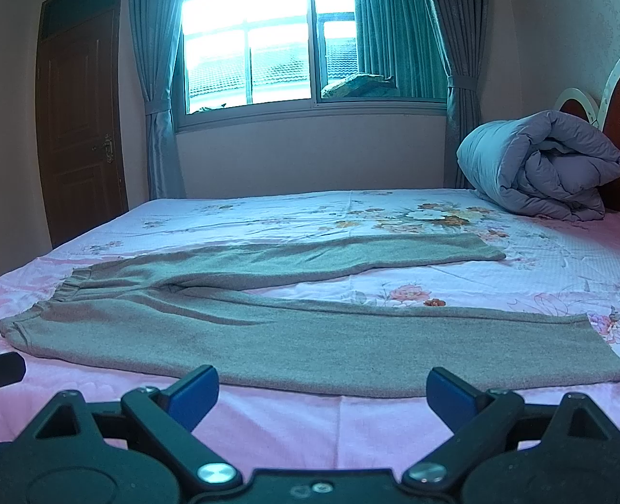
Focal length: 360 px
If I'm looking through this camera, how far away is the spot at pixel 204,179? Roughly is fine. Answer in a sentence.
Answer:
From the lens, the spot at pixel 204,179 is about 200 centimeters away.
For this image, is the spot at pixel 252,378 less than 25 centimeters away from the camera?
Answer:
no
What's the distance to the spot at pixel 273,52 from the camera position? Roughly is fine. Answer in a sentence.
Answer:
The depth of the spot at pixel 273,52 is 192 centimeters.
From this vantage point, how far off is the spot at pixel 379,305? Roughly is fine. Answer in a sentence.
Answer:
The distance from the camera to the spot at pixel 379,305 is 46 centimeters.
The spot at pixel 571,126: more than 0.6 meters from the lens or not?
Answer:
yes
